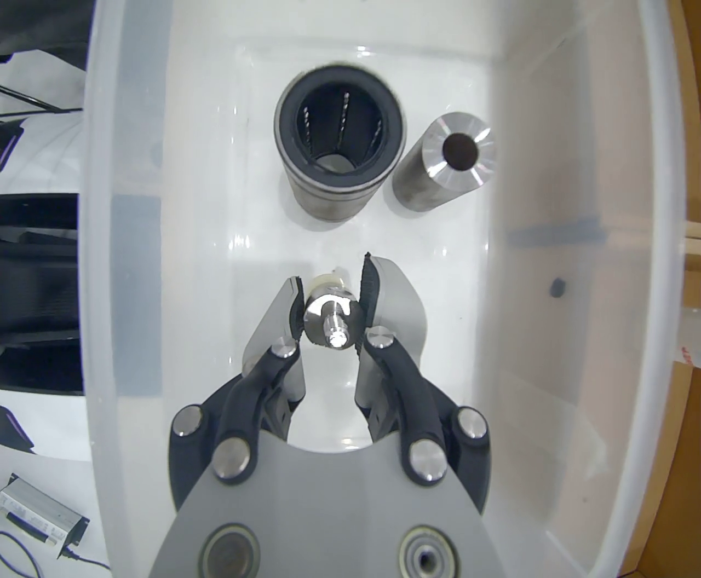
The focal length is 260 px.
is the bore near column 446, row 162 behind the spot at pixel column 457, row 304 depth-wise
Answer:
no
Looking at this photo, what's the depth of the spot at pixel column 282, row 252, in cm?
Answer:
17 centimeters
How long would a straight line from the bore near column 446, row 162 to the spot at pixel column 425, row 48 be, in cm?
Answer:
10 centimeters
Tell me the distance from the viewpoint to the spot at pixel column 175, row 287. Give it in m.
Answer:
0.16 meters
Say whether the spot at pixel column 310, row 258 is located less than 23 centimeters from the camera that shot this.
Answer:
yes
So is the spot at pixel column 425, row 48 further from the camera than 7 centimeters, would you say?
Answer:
yes
